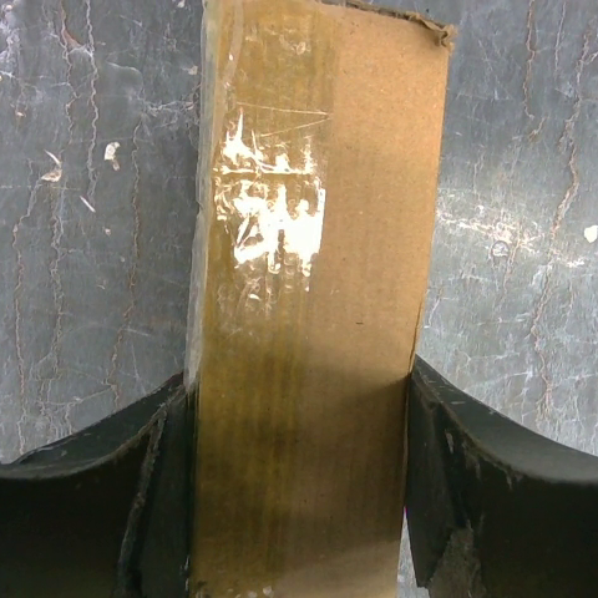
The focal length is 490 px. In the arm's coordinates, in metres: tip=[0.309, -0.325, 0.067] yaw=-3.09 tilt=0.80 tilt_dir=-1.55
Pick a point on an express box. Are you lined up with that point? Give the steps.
Express box: pixel (305, 313)
Going straight down, the gripper lands at: (305, 364)
Gap right in the image ≈ 0.000 m
Gap up in the image ≈ 0.019 m
Image right, in the arm's axes = (cos(yaw), sin(yaw)) = (cos(-3.09), sin(-3.09)) = (-0.999, -0.052)
Image up, in the arm's axes = (-sin(yaw), cos(yaw)) = (0.052, -0.999)
Move = gap right × image right + gap up × image up = 0.000 × (-0.999, -0.052) + 0.019 × (0.052, -0.999) = (0.001, -0.019) m
Target = tip + move = (0.309, -0.325) + (0.001, -0.019) = (0.310, -0.344) m
Length of the move = √(0.001² + (-0.019)²) = 0.019 m
Lined up (within 0.02 m)? 0.019 < 0.02, so yes
